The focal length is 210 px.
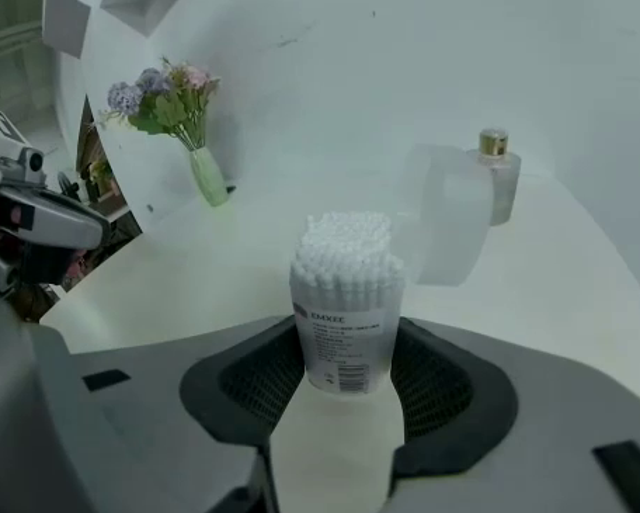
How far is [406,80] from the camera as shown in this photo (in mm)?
244

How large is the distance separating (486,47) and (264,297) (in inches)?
17.39

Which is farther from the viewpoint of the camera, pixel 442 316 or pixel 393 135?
pixel 393 135

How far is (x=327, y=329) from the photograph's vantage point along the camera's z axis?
82mm

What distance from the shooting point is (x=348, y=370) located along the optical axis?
9.2 cm

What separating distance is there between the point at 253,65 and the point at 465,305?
0.541m

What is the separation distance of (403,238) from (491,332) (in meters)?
0.133

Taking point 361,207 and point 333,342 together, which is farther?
point 361,207

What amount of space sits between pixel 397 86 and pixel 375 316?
1.165 ft

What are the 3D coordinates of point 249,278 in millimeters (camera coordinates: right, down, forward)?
(-79, 26, 239)

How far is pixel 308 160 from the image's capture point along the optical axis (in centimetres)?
42.5

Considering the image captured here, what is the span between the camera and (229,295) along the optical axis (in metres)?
0.224

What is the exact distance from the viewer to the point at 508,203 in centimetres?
17.5

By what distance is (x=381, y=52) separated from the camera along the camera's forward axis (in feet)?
0.758

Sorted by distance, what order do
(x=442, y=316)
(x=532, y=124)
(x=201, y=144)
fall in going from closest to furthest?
(x=442, y=316) < (x=532, y=124) < (x=201, y=144)

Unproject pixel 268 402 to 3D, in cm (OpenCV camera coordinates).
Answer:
(-2.1, 5.9, 8.0)

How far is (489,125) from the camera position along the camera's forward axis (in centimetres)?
22.7

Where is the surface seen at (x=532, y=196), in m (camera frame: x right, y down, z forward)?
(0.302, -0.074, 0.207)

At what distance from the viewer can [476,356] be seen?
58 millimetres

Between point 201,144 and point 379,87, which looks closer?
point 379,87

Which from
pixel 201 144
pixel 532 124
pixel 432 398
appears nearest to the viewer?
pixel 432 398

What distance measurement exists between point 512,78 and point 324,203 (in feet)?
1.175

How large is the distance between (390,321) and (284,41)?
0.475 meters
